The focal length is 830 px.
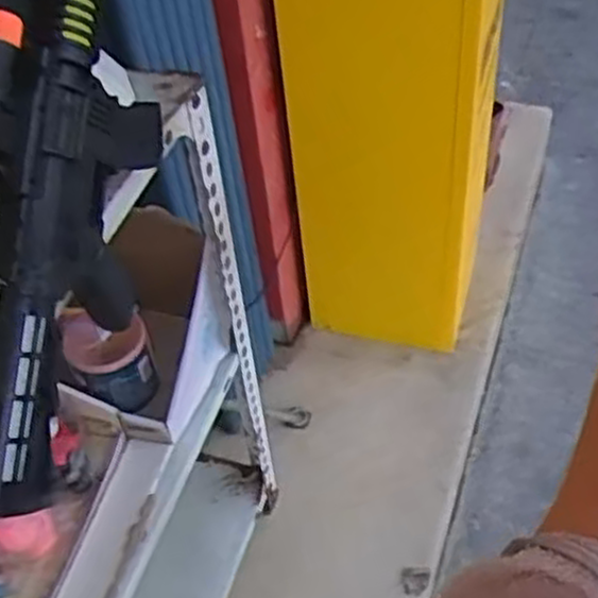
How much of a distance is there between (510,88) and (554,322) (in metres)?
0.823

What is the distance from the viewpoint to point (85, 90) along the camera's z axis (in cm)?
51.8

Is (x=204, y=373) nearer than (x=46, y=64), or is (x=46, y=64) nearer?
(x=46, y=64)

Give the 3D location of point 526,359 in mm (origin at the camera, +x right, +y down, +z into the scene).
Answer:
(442, 117, 1614)

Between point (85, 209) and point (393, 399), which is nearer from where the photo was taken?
point (85, 209)

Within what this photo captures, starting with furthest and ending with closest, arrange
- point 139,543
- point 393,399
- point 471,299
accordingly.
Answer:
point 471,299 → point 393,399 → point 139,543

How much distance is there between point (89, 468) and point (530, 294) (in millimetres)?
1168

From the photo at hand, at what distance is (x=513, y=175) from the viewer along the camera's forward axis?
1707 mm

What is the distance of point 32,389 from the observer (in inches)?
19.52

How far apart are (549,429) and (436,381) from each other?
26.8cm

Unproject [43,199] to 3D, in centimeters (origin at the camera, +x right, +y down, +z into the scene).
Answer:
(-14.9, -5.8, 48.8)

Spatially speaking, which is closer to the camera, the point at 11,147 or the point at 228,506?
the point at 11,147

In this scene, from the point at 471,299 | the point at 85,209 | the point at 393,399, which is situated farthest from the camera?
the point at 471,299

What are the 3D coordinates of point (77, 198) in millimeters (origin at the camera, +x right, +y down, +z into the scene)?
(-138, -63, 519)

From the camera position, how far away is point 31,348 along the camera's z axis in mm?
491

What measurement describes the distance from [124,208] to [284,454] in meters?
0.736

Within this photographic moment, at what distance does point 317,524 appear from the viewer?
1.201 m

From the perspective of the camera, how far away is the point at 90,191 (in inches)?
20.93

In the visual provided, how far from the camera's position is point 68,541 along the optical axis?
79.9cm

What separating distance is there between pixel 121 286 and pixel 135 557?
12.67 inches

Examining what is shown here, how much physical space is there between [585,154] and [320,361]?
3.145 feet

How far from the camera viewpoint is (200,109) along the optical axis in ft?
2.302

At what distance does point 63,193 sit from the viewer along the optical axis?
1.650 feet
